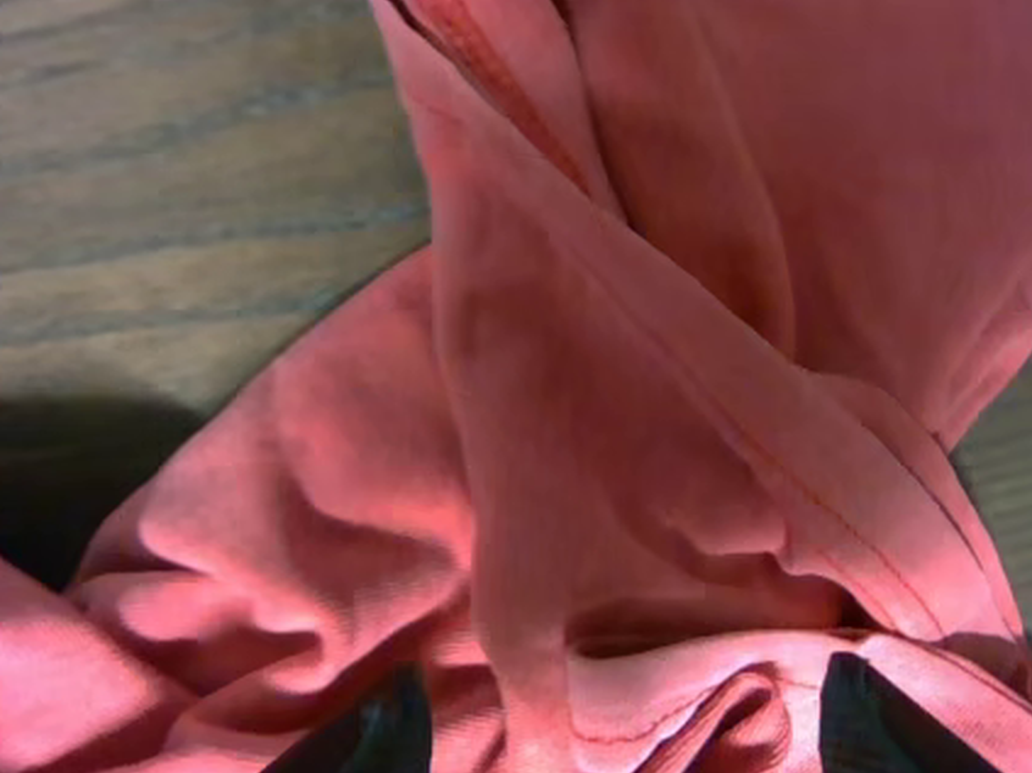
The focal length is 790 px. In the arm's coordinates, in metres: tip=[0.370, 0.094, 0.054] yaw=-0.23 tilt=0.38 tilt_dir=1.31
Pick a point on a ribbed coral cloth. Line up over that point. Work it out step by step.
Ribbed coral cloth: at (574, 484)
Spot straight below the gripper: (617, 667)
Error right in the picture ~ -0.007 m
Error up in the picture ~ 0.026 m
Picture right, in the arm's axes = (cos(yaw), sin(yaw)) = (cos(-0.23), sin(-0.23)) = (0.974, -0.228)
Picture up, in the arm's axes = (-sin(yaw), cos(yaw)) = (0.228, 0.974)
Move = error right * picture right + error up * picture up = -0.007 * (0.974, -0.228) + 0.026 * (0.228, 0.974) = (-0.001, 0.027) m
New position = tip + move = (0.370, 0.094) + (-0.001, 0.027) = (0.369, 0.121) m
Length of the move = sqrt((-0.001)**2 + 0.027**2) = 0.027 m
Lined up to begin with (within 0.02 m)? 0.027 >= 0.02, so no
